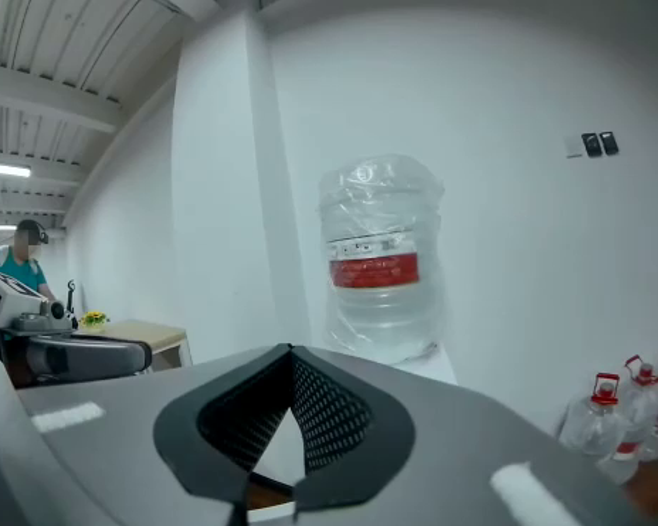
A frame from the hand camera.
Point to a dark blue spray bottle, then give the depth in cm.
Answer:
I can't spot any dark blue spray bottle.
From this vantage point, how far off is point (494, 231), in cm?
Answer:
72.8 centimeters
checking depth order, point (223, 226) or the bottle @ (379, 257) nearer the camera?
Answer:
the bottle @ (379, 257)
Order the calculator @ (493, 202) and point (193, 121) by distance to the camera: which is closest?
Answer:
The camera can't see the calculator from here.
